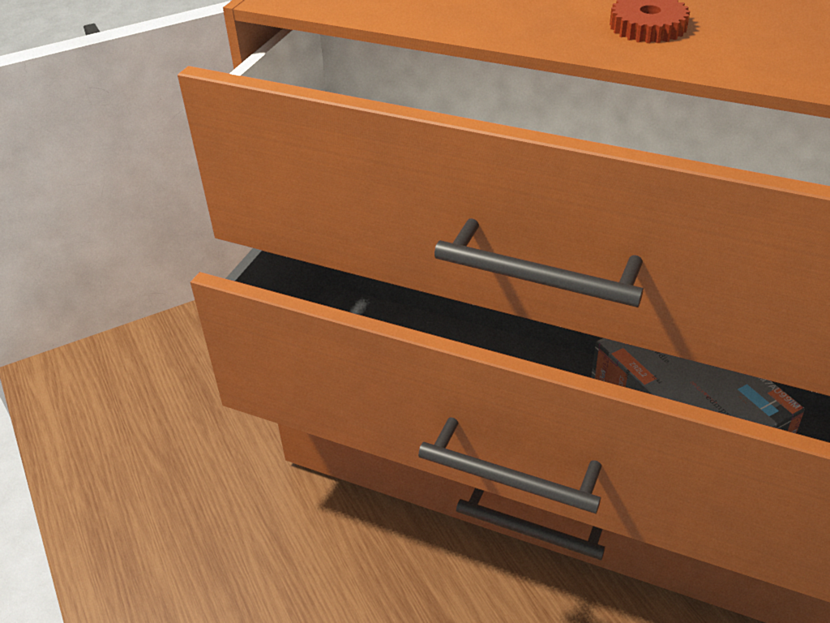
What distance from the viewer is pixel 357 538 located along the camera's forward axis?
2.644 ft

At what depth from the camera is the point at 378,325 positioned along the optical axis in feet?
1.967

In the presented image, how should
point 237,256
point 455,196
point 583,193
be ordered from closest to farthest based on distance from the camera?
1. point 583,193
2. point 455,196
3. point 237,256

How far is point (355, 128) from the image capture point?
1.778 ft

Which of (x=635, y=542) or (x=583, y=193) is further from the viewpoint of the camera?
(x=635, y=542)

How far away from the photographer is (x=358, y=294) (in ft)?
2.681

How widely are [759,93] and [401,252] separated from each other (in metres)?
0.230

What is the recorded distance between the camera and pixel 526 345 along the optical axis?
2.500 feet

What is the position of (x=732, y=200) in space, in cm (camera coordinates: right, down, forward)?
(16.2, -5.6, 47.2)

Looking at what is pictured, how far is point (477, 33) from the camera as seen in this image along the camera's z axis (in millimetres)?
575

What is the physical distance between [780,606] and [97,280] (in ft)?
2.356

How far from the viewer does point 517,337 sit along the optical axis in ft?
2.522

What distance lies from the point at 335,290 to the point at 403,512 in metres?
0.207

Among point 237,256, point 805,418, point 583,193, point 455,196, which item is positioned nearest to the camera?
point 583,193

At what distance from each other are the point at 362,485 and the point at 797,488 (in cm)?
40.7

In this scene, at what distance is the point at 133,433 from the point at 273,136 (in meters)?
0.445

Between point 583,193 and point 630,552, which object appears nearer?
point 583,193

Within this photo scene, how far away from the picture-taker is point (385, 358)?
1.994ft

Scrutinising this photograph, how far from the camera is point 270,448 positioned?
884 millimetres

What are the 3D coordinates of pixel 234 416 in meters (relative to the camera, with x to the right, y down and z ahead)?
(-0.179, 0.104, 0.917)

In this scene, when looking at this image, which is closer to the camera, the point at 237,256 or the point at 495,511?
the point at 495,511

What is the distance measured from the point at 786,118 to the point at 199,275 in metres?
0.405

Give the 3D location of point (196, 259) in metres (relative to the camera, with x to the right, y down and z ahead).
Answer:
(-0.241, -0.057, 1.020)
